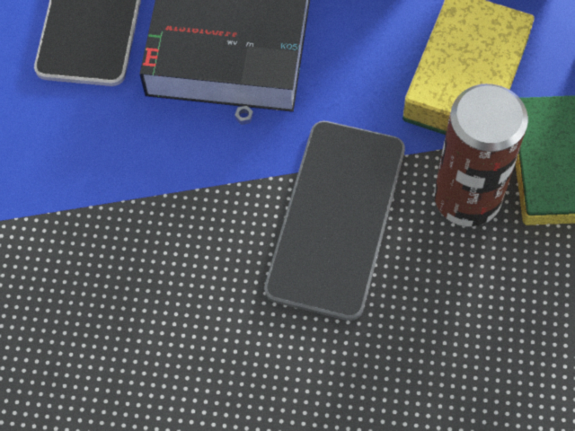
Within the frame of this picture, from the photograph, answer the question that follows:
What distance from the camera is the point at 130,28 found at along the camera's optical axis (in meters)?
1.017

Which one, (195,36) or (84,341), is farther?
(195,36)

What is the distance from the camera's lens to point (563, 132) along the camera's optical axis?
950mm

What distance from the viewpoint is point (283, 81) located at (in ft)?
3.153

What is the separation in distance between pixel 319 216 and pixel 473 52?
183 mm

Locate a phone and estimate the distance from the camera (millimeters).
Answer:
[335,221], 940 millimeters

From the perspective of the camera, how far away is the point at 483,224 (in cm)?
94.5

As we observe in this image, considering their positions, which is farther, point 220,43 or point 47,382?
point 220,43

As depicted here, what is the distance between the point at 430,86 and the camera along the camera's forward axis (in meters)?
0.957

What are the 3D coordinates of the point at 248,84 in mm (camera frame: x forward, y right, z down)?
(960, -31, -103)

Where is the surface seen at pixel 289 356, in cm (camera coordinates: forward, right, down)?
(90.4, 0.2, 10.5)

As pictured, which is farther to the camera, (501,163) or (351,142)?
(351,142)

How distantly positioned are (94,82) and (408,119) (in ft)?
0.848

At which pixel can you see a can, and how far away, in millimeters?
[479, 153], 832 millimeters

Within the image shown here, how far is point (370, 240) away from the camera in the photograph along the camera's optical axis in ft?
3.059

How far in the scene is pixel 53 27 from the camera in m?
1.019

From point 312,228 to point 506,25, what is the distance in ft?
0.756

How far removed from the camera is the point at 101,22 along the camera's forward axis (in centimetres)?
102.0

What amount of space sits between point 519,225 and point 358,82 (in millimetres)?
179
